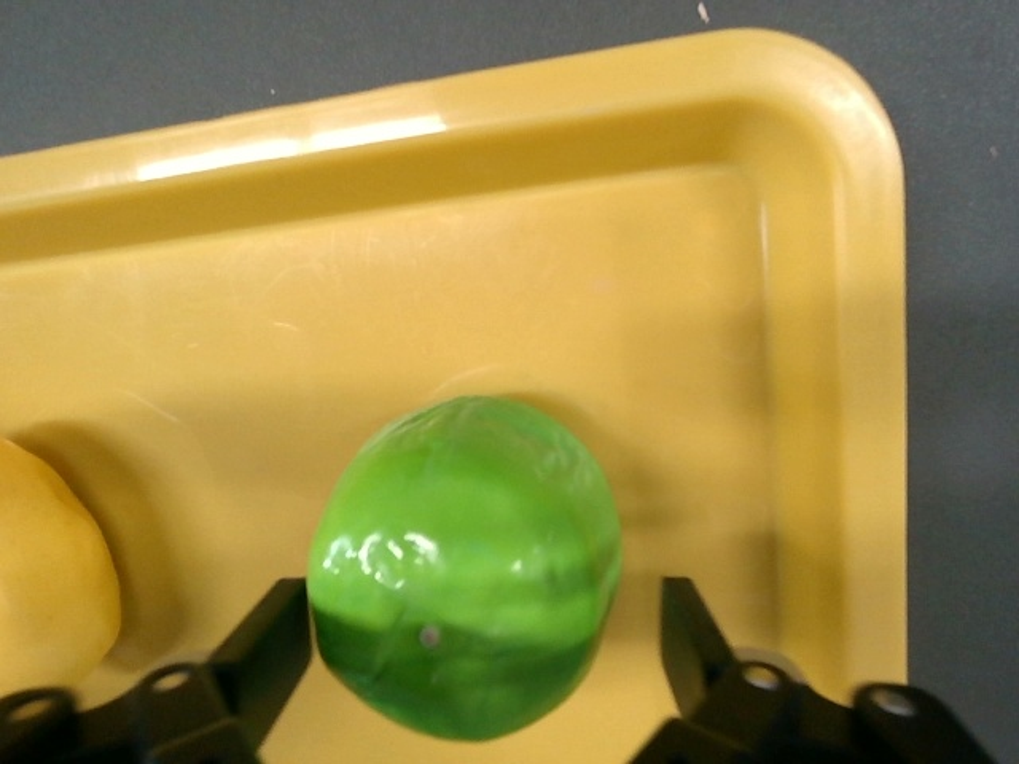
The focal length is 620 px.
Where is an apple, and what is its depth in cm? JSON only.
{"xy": [465, 564], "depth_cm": 12.2}
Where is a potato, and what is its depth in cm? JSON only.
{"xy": [48, 575], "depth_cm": 17.6}
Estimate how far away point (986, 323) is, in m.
0.159
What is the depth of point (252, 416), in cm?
19.5
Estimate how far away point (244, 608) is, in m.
0.209
